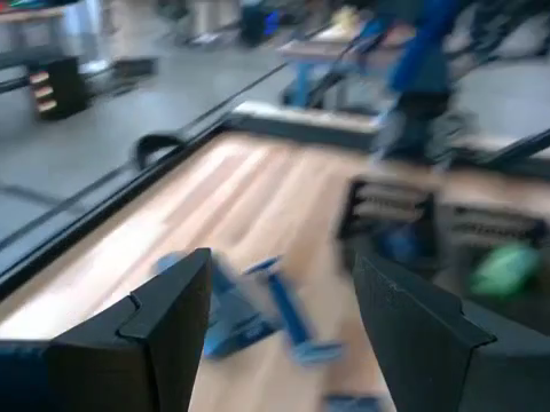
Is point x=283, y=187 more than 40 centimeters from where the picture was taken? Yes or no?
Yes.
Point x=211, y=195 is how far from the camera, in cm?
Looks like 54.5 centimeters.
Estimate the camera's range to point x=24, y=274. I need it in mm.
The camera is 374 millimeters from point x=24, y=274.
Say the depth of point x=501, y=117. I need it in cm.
It's about 307.4 centimeters away.
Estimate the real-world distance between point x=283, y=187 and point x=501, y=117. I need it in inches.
About 124.2 inches, straight-line.
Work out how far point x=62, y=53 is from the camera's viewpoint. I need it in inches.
Around 118.8 inches.
